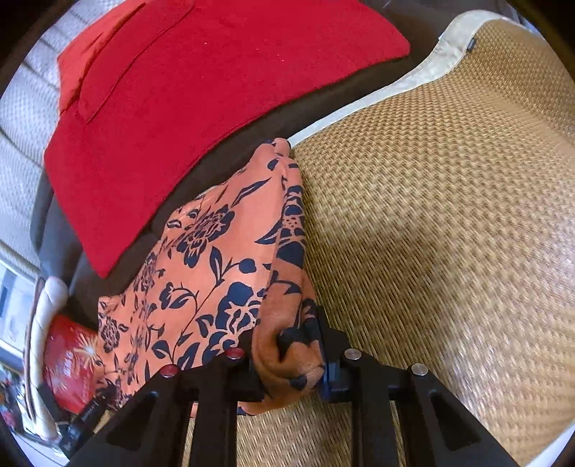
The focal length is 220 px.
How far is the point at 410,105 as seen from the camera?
0.643 feet

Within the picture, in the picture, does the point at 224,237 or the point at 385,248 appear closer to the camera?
the point at 385,248

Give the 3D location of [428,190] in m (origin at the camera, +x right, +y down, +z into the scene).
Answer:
(0.101, -0.042, 0.137)

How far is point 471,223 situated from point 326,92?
329mm

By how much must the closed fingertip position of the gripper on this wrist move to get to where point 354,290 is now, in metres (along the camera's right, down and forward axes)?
(0.040, -0.009, 0.007)

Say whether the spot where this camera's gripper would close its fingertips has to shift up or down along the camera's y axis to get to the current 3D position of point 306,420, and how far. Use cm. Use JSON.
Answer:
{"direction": "down", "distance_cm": 7.0}

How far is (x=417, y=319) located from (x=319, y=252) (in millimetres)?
87

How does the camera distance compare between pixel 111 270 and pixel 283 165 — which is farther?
pixel 111 270

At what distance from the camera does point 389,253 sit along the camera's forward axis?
0.444 ft

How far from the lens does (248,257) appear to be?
155mm

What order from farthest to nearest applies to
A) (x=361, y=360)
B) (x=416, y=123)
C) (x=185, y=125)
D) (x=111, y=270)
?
(x=111, y=270) > (x=185, y=125) > (x=416, y=123) > (x=361, y=360)

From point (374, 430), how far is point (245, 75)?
440mm

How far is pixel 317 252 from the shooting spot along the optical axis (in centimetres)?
16.8

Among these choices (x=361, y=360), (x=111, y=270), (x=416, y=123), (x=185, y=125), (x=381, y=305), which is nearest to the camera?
(x=361, y=360)

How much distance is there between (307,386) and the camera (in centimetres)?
7.5

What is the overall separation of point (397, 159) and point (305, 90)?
246mm

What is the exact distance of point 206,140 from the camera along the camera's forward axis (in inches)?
13.43

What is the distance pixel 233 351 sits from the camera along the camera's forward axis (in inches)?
3.23

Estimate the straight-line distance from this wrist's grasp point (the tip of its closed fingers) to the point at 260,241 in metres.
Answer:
0.05

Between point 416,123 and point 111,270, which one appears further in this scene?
point 111,270

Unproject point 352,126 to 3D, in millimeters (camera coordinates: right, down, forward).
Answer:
(72, -143, 227)

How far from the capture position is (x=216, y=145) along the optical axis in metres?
0.35

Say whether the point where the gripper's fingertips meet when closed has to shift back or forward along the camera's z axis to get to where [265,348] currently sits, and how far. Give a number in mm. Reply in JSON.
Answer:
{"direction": "back", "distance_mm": 46}

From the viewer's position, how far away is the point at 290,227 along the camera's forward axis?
0.14 metres

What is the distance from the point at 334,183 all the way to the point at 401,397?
177 mm

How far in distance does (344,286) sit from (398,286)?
0.04m

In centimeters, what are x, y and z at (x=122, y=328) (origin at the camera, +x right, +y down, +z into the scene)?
(-30.4, 14.5, 29.5)
